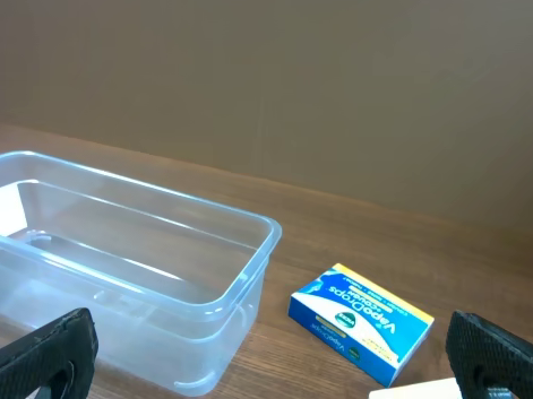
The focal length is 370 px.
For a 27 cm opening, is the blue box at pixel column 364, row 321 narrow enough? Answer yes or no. yes
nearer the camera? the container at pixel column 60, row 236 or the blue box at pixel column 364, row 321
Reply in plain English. For the container at pixel column 60, row 236 versus the blue box at pixel column 364, row 321, closer to the camera is the blue box.
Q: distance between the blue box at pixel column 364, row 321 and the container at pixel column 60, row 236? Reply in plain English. The distance separating the blue box at pixel column 364, row 321 and the container at pixel column 60, row 236 is roughly 354 mm.
